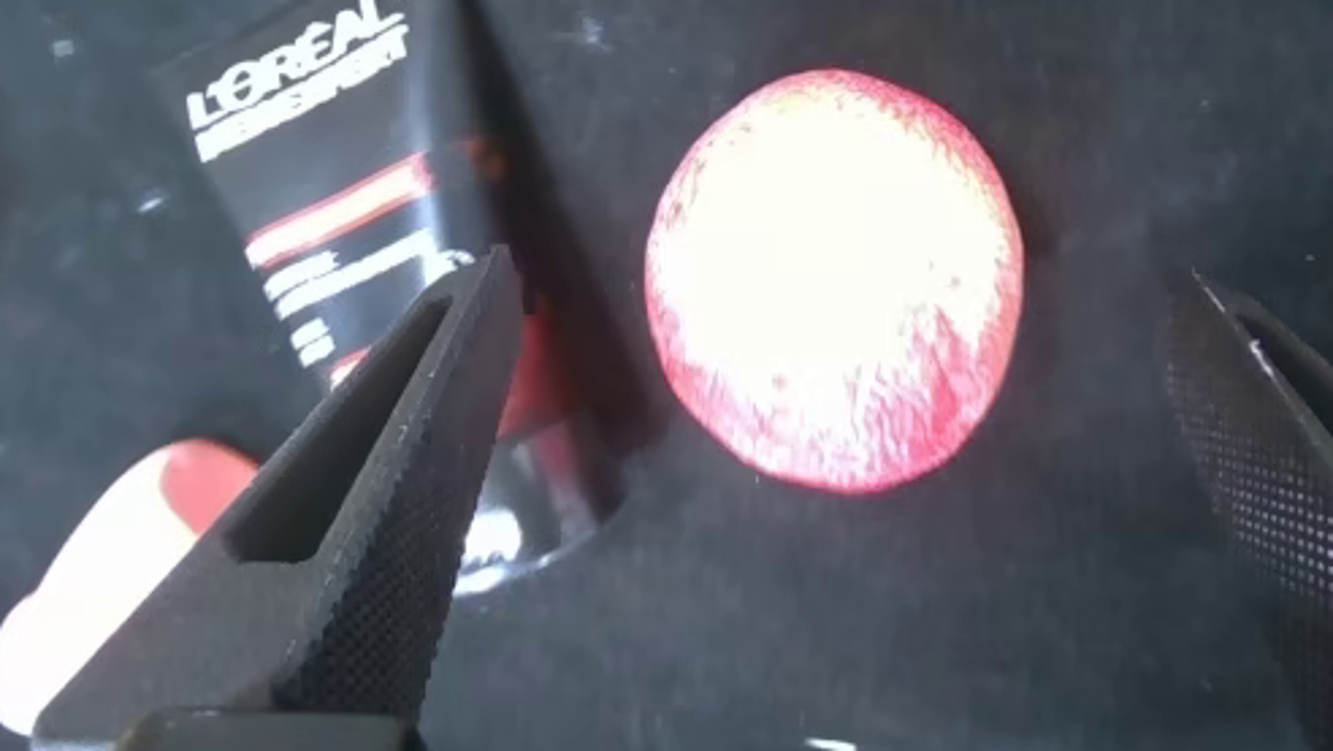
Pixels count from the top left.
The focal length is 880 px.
> To pick up the red mottled fruit at (835, 253), how wide is it across?
It's about 6.0 centimeters across.
> Camera distance of the red mottled fruit at (835, 253)?
About 12.9 centimeters from the camera.
